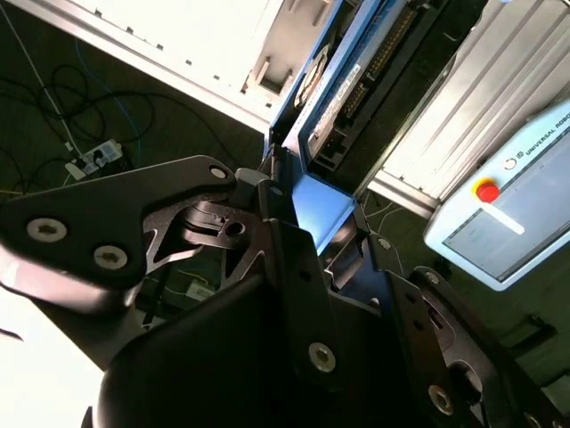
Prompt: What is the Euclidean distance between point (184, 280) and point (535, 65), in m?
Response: roughly 1.51 meters

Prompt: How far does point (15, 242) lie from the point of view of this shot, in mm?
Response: Somewhere near 61 millimeters.

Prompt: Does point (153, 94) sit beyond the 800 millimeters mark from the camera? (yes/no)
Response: yes

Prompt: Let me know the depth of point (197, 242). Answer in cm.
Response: 11 centimeters, roughly.

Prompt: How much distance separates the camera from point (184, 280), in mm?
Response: Estimated at 1644 millimeters.

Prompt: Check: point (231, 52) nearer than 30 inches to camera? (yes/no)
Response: yes

